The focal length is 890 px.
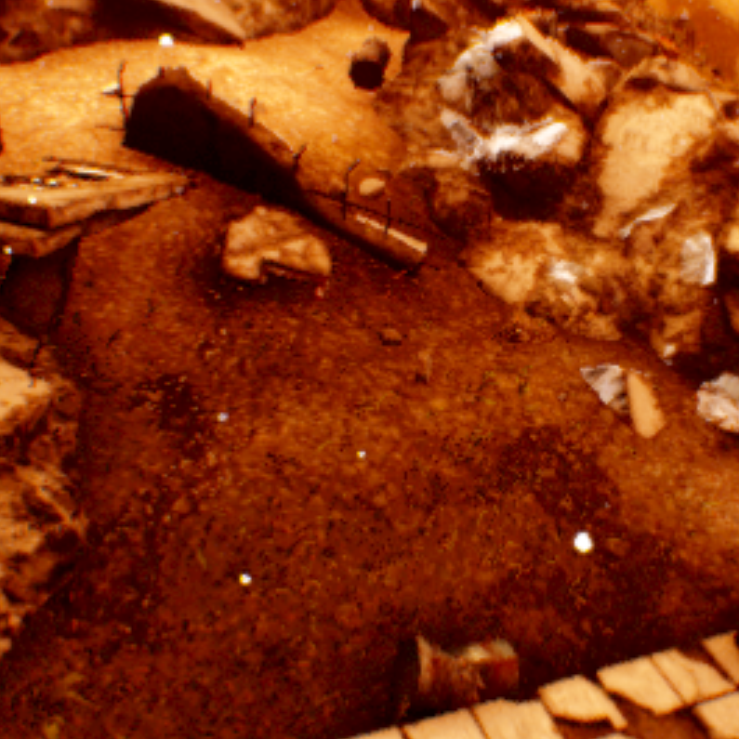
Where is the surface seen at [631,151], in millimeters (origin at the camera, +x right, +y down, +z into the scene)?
(3892, -3217, 12548)

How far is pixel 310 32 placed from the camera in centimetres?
1527

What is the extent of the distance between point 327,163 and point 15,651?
7105 millimetres

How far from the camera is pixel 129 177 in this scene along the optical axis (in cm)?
926

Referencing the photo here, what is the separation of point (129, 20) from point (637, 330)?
8.02 metres

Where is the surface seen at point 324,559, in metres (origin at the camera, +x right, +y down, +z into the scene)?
(-0.30, 1.53, 7.51)

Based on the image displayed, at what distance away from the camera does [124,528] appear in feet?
24.9

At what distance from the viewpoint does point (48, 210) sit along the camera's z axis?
7928 millimetres

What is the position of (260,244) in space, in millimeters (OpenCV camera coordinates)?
(-1079, -1362, 9783)

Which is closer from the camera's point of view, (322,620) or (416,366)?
(322,620)

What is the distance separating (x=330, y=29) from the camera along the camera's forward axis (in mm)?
15496

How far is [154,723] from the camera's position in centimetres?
656

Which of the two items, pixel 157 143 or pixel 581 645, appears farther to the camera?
pixel 157 143

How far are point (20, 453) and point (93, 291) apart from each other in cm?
219

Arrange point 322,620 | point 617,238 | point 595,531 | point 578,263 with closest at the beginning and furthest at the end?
point 322,620, point 595,531, point 578,263, point 617,238

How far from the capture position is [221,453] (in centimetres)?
826

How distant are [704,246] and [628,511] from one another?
4.33m

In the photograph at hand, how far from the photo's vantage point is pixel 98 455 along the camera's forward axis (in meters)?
8.09

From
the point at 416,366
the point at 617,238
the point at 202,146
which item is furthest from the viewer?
the point at 617,238

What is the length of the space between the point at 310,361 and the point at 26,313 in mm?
2580

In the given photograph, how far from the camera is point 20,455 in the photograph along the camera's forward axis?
300 inches

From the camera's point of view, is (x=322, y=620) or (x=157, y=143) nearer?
(x=322, y=620)

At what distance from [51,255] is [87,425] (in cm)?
176
